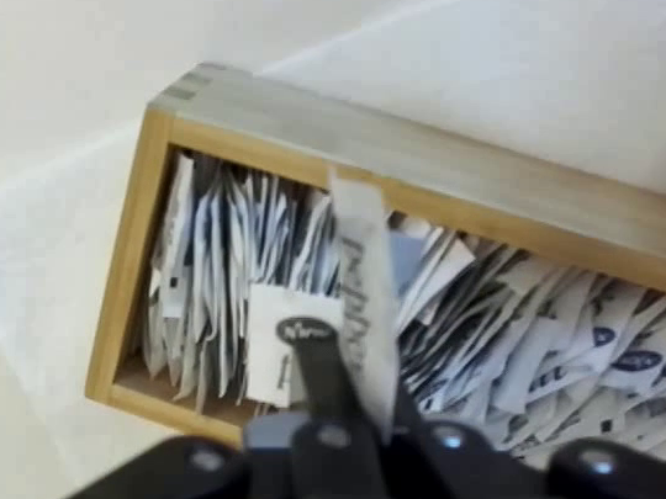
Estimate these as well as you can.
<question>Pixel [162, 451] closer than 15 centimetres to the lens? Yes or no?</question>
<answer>yes</answer>
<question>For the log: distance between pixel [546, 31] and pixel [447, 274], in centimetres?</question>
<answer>roughly 8.1 centimetres</answer>
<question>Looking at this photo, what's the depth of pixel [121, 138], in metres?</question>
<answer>roughly 0.290 metres</answer>
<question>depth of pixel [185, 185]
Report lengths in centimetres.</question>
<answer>roughly 22.9 centimetres</answer>
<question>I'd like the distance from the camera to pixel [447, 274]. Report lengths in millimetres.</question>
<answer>roughly 232 millimetres</answer>
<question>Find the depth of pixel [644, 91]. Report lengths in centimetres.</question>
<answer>roughly 27.3 centimetres</answer>
